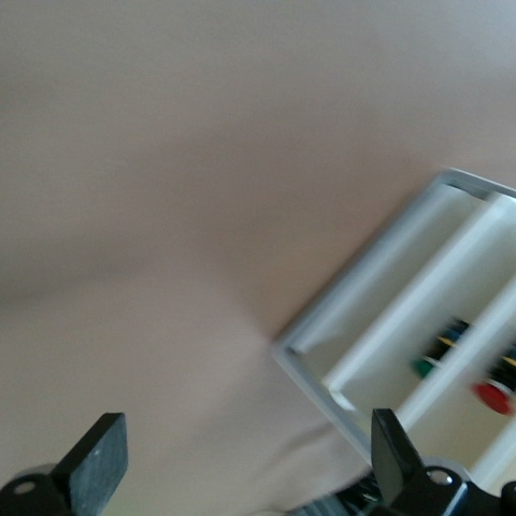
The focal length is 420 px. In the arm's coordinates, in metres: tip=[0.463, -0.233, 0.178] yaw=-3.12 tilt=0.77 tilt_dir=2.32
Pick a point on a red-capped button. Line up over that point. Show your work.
Red-capped button: pixel (493, 393)
Where the gripper would land: (116, 222)
Error right in the picture: about 0.265 m
Error up in the picture: about -0.198 m
Picture right, in the arm's axes = (cos(yaw), sin(yaw)) = (cos(-3.12), sin(-3.12)) = (-1.000, -0.022)
Picture up, in the arm's axes = (-sin(yaw), cos(yaw)) = (0.022, -1.000)
Move = error right * picture right + error up * picture up = 0.265 * (-1.000, -0.022) + (-0.198) * (0.022, -1.000) = (-0.269, 0.192) m
Target = tip + move = (0.463, -0.233) + (-0.269, 0.192) = (0.194, -0.041) m
Length of the move = sqrt((-0.269)^2 + 0.192^2) = 0.330 m
Lined up to begin with (within 0.02 m)? 0.330 >= 0.02, so no
